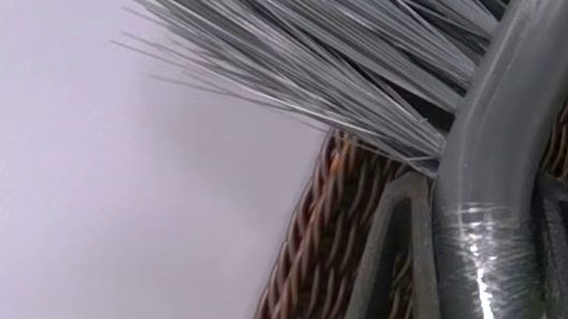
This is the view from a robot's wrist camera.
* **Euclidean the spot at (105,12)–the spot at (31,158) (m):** 0.04
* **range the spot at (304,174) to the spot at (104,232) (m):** 0.07
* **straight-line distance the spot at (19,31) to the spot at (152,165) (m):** 0.05
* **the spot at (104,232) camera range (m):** 0.22
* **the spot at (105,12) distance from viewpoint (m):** 0.20
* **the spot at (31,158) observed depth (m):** 0.20
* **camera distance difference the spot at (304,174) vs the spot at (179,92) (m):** 0.03
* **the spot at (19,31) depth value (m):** 0.19
